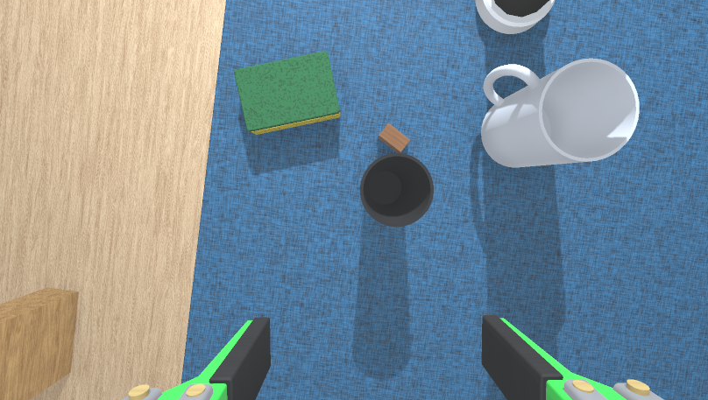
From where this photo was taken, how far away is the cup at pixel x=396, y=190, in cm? About 36.9 centimetres
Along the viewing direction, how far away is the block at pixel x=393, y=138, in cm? About 35.1 centimetres
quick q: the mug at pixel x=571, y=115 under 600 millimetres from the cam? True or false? True
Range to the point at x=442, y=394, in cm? About 39.1 centimetres
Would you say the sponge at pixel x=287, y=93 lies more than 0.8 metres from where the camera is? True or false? False
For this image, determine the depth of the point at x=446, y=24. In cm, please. About 36.1 centimetres
